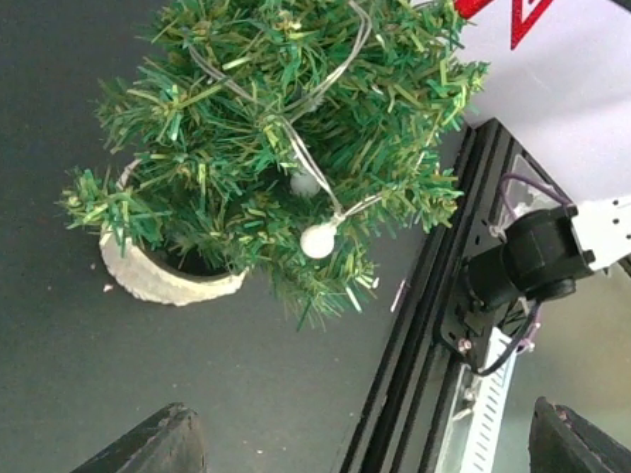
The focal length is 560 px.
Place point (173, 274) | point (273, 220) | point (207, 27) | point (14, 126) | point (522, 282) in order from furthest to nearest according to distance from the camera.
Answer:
1. point (522, 282)
2. point (14, 126)
3. point (173, 274)
4. point (273, 220)
5. point (207, 27)

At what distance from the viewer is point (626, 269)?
894 mm

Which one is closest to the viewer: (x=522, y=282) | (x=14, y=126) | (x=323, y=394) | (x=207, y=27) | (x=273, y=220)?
(x=207, y=27)

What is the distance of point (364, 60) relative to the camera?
0.241 metres

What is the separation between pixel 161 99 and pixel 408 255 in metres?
0.420

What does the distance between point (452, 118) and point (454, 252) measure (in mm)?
409

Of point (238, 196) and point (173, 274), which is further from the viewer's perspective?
point (173, 274)

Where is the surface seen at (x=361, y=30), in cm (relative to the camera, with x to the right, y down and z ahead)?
(1.8, -8.1, 21.8)

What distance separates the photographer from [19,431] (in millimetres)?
341

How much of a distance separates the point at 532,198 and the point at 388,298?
36.0 cm

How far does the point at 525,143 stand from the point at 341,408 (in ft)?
1.814

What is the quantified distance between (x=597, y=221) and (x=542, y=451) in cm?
47.5

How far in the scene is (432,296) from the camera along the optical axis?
1.925 feet

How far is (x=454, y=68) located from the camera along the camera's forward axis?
0.235 meters

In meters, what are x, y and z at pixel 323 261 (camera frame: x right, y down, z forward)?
(0.004, 0.012, 0.282)

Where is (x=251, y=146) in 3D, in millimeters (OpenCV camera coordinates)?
(-25, -35, 224)

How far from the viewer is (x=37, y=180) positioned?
0.404 meters

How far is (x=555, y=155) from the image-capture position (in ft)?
2.717

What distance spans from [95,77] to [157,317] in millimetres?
202

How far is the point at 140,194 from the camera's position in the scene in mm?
251

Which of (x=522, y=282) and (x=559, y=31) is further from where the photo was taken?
(x=559, y=31)

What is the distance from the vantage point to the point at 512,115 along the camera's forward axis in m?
0.808

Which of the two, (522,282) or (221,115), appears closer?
(221,115)
